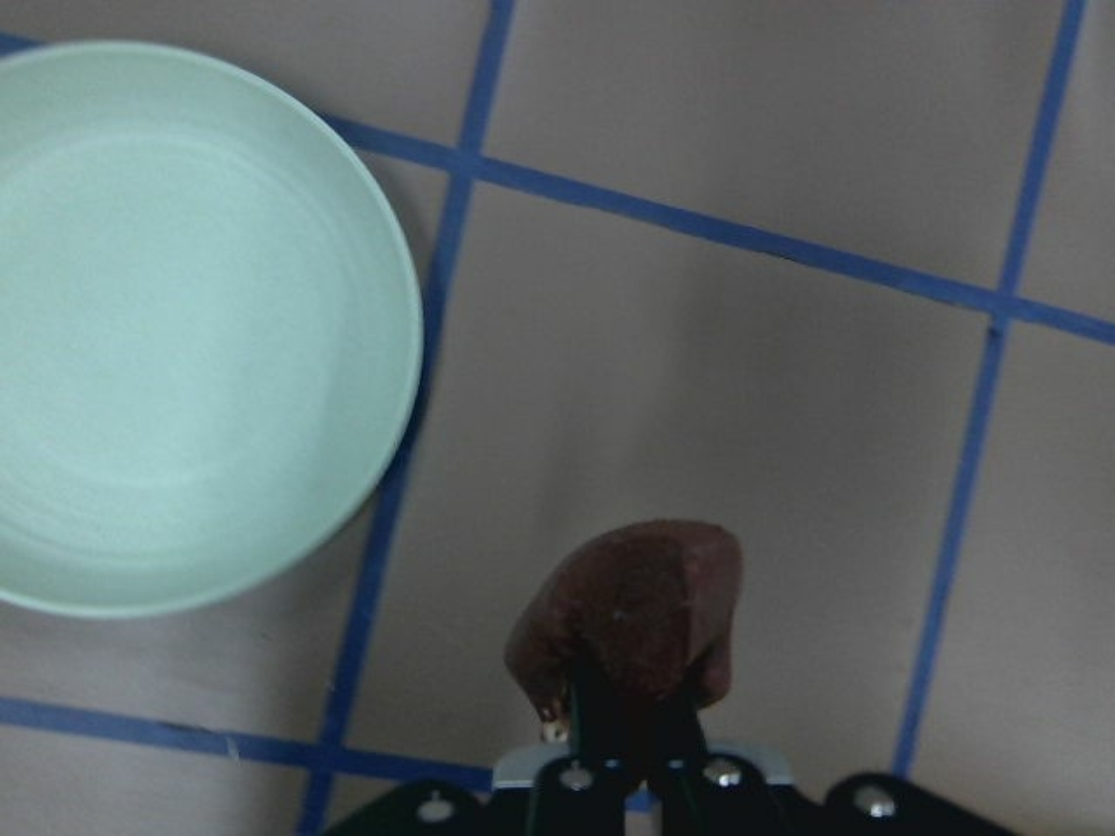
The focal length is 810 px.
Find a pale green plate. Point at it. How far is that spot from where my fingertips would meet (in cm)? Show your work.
Where the fingertips would meet: at (624, 710), depth: about 16.0 cm
Pale green plate: at (211, 312), depth: about 30.4 cm
Forward = object depth - fingertip depth = 30.4 - 16.0 = 14.4 cm
Right of the fingertips: about -14.5 cm
Down from the fingertips: about -9.8 cm
Total distance = sqrt(forward^2 + right^2 + down^2) = sqrt(14.4^2 + (-14.5)^2 + (-9.8)^2) = 22.7 cm
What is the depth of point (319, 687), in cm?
31.3
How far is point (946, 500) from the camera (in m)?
0.36
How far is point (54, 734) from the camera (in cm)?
29.7
